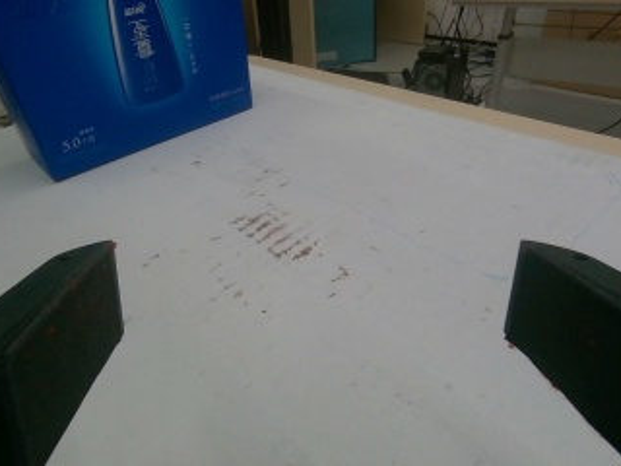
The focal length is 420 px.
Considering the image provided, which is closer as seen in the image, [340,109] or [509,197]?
[509,197]

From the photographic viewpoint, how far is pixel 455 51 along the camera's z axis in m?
1.713

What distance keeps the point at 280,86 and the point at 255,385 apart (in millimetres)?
503

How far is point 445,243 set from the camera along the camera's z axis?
32.5 centimetres

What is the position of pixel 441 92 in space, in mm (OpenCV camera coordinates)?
(511, -554, 1706)

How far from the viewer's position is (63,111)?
414 millimetres

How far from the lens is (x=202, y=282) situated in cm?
30.5

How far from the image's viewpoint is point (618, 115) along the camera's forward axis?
6.144 ft

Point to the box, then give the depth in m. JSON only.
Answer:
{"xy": [107, 68], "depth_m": 0.426}

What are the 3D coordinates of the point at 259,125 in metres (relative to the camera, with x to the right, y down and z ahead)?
(-0.065, -0.134, 0.524)

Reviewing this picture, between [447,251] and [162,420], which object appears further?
[447,251]

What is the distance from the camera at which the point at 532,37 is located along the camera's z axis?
1.557 m

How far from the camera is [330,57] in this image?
2401mm

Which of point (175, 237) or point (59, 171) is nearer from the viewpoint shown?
point (175, 237)

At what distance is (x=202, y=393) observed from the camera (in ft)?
0.765

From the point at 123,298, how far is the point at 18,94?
0.248 metres

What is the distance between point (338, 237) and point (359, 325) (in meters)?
0.089

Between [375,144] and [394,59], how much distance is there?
2291mm
